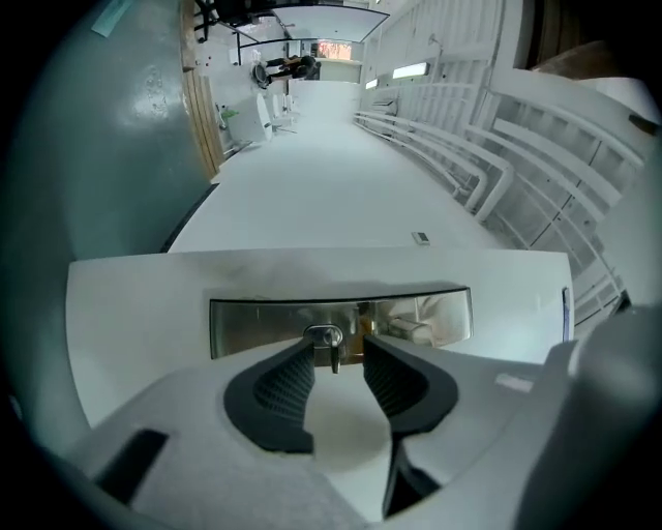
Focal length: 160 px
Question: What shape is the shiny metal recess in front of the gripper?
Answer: It is a long, narrow shape, roughly a rectangle.

Question: Give the depth of the spot @ (x=326, y=344) relative to the camera. Roughly is fine.
Answer: about 14 cm

Question: Any idea how far the spot @ (x=249, y=326) is from the spot @ (x=326, y=344)? Roughly is fine.
Answer: about 7 cm

Question: Out of the surface at (x=464, y=350) and the spot @ (x=249, y=326), which one is the farther away?
Answer: the surface at (x=464, y=350)

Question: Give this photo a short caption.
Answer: Gripper facing a shiny metal recess

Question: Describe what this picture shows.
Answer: A wide-angle view past a gripper's two black fingers shows a white surface with a shiny metal recess, and a bright room with white railings beyond it.

Question: What's the z-distance of the surface at (x=317, y=302) from the camera? Roughly is fine.
Answer: about 14 cm

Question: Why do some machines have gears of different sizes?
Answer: Gears of different sizes let a machine trade speed for turning force, or the other way round.

